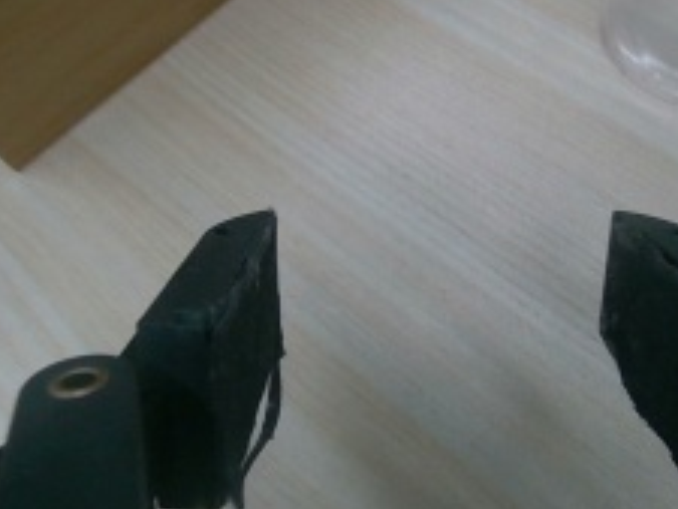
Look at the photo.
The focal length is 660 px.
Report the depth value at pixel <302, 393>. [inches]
About 5.0 in
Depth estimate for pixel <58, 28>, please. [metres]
About 0.142 m
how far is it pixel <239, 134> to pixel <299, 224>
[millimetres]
About 29 mm
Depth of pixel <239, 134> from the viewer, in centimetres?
About 15.5 cm
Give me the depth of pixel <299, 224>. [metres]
About 0.143 m
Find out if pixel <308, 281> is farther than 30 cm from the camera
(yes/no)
No
